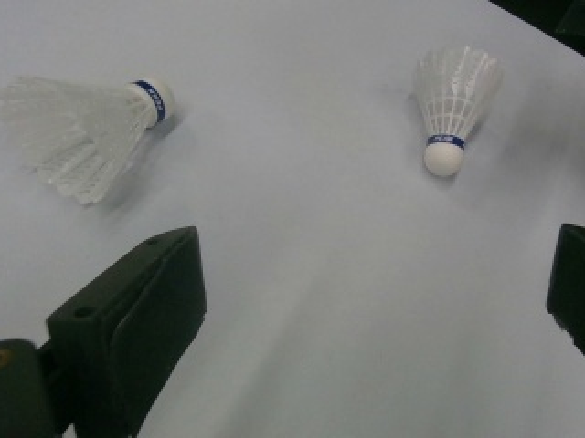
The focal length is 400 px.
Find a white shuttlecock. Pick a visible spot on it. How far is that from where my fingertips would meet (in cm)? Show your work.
Where the fingertips would meet: pixel (370, 245), depth ≈ 11.4 cm
White shuttlecock: pixel (46, 103), depth ≈ 19.5 cm
Forward = object depth − fingertip depth = 19.5 − 11.4 = 8.1 cm
Right of the fingertips ≈ -15.4 cm
Down from the fingertips ≈ -6.5 cm
Straight-line distance = √(forward² + right² + down²) = √(8.1² + (-15.4)² + (-6.5)²) = 18.6 cm
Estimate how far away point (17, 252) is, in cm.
18.8
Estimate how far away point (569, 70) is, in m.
0.38
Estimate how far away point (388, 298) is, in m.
0.22
